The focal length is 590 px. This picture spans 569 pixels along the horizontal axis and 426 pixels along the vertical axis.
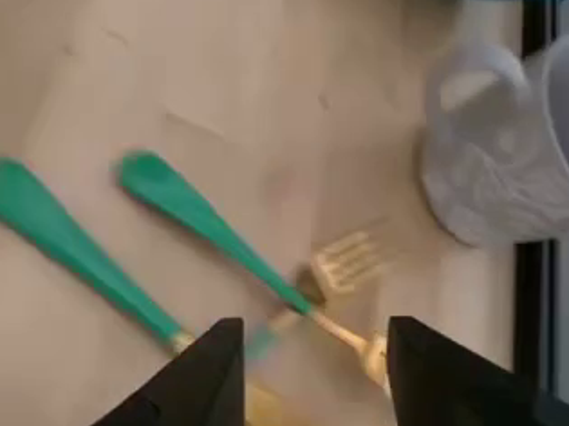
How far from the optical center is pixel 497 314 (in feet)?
1.216

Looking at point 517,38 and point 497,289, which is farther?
point 517,38

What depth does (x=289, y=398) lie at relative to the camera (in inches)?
10.62

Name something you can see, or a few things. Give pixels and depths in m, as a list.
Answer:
- cup (542, 139): 0.282 m
- gold fork (347, 259): 0.312 m

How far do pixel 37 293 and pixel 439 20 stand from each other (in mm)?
327

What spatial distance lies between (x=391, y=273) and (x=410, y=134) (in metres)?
0.093

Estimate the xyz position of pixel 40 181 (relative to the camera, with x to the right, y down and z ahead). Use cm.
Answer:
(-9.7, -1.2, 22.9)

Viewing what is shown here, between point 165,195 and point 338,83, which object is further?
point 338,83

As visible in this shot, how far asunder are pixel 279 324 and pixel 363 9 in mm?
210

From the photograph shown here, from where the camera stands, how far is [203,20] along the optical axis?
29.8cm

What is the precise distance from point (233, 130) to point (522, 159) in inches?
5.58

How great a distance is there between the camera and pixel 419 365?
0.284ft

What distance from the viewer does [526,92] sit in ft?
0.956

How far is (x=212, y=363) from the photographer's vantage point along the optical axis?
0.266ft

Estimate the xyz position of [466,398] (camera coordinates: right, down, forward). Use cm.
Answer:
(2.3, 2.3, 7.4)

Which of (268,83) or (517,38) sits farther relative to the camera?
(517,38)

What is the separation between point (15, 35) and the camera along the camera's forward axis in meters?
0.240

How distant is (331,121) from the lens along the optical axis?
0.332 meters
